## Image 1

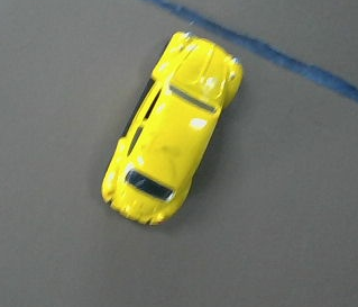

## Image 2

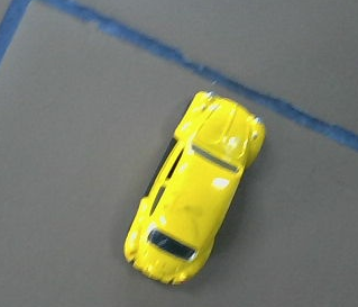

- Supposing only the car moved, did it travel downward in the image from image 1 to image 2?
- yes
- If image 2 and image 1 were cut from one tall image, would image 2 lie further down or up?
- up
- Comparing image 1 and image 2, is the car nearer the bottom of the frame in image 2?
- yes
